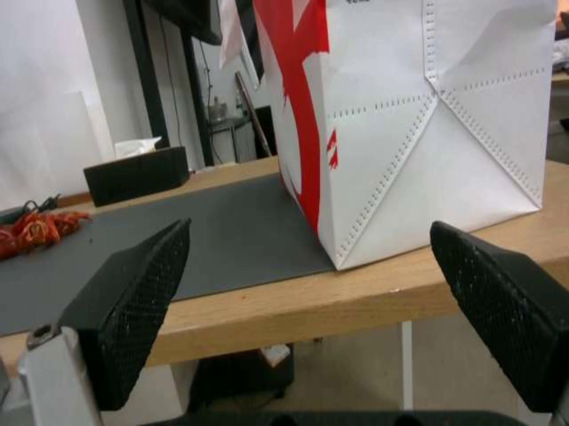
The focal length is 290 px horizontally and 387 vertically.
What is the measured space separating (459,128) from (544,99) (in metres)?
0.09

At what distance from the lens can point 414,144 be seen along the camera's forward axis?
238mm

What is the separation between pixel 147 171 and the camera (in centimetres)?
71.7

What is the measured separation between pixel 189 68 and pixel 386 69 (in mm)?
1395

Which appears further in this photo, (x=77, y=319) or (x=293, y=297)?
(x=293, y=297)

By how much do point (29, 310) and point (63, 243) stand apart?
0.754 feet

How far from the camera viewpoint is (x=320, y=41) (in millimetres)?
206

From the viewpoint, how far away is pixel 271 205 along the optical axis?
1.463 feet

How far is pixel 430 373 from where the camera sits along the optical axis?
1120 millimetres

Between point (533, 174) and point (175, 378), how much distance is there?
1.16 meters

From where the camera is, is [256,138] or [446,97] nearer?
[446,97]

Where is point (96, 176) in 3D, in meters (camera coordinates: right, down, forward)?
(-0.468, -0.073, 0.710)

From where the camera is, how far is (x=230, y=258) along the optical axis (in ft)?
1.03

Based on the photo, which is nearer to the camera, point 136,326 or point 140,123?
point 136,326

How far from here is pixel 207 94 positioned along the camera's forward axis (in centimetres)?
166.2

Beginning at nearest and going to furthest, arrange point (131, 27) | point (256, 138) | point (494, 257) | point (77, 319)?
point (77, 319)
point (494, 257)
point (131, 27)
point (256, 138)

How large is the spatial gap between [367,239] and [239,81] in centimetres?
255.6

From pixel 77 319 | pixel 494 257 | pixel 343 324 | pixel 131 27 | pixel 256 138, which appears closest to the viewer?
pixel 77 319

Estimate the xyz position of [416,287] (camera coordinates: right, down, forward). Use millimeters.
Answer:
(101, 42, 219)

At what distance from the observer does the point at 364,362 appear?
122.2 centimetres

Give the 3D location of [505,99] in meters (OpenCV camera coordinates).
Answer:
(0.194, -0.077, 0.249)

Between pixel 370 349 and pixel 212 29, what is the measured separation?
132.9 cm

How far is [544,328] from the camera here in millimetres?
71
